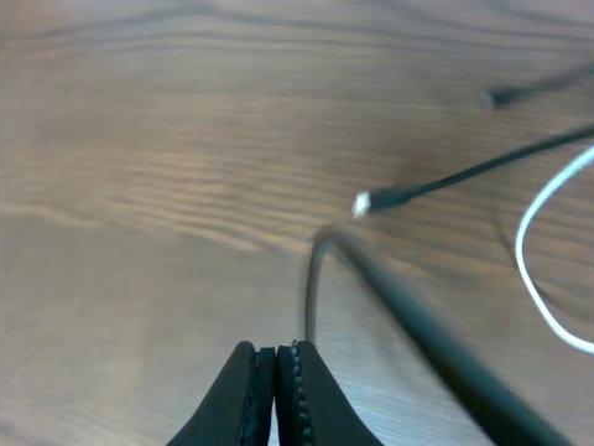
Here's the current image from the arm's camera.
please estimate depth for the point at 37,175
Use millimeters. about 400 millimeters
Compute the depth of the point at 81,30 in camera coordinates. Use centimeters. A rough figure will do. about 44 centimeters
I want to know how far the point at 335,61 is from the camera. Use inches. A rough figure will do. about 14 inches
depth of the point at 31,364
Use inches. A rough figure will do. about 14 inches
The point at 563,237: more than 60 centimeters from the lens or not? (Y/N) N
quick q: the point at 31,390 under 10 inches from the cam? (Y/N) N
